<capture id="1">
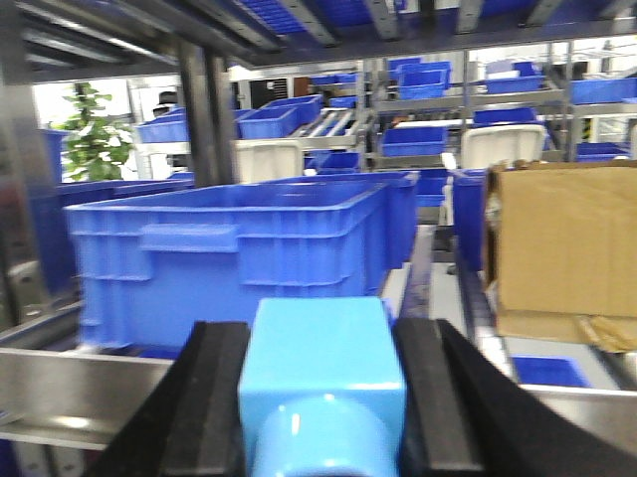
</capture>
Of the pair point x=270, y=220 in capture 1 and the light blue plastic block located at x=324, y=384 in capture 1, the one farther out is point x=270, y=220 in capture 1.
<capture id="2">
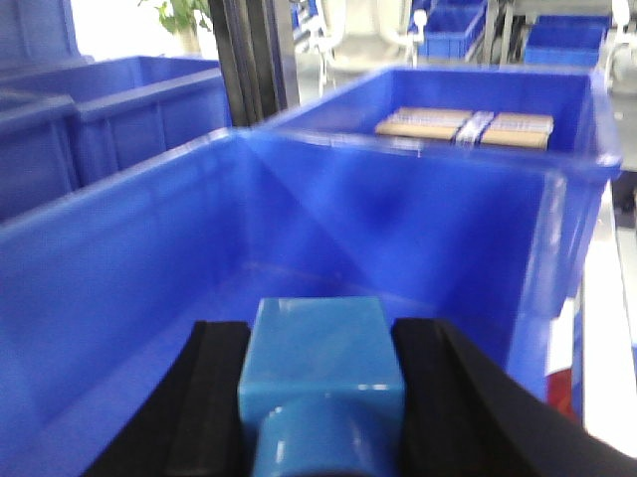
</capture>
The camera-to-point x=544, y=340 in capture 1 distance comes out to 51.4 cm.
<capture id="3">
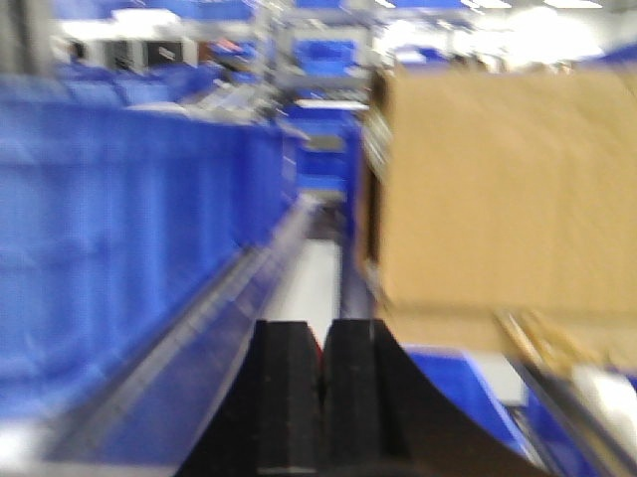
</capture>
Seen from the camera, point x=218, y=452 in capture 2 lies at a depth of 7.2 cm.
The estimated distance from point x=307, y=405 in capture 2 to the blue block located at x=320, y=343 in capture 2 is 1.5 cm.
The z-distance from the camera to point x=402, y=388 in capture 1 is 8.5 cm.
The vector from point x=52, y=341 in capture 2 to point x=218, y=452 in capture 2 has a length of 33.7 cm.
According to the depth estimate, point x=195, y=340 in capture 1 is 10.0 cm from the camera.
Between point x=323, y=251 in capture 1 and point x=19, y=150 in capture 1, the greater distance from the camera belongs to point x=19, y=150 in capture 1.
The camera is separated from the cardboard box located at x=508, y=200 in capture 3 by 30.2 cm.
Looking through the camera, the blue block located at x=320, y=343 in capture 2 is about 9.6 cm away.
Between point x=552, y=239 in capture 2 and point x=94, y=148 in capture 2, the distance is 53.8 cm.
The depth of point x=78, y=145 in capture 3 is 24.4 cm.
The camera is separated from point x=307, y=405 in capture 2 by 8.3 cm.
